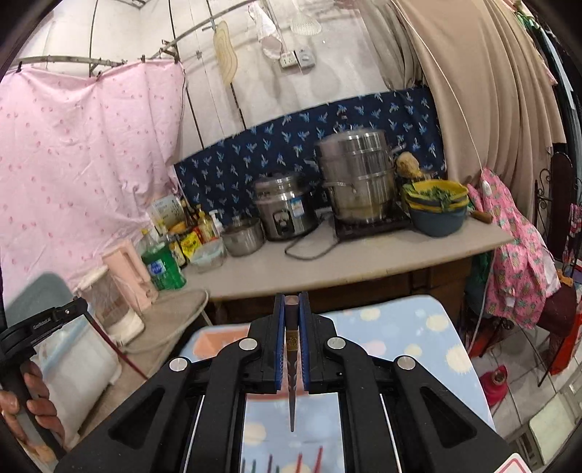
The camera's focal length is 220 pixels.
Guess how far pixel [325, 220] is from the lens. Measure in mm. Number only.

1060

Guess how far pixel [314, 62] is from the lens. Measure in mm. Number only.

888

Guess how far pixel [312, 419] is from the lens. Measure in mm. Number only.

297

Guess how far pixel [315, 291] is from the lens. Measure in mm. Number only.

745

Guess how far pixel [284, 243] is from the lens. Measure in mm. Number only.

939

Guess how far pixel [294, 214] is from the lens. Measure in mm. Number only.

887

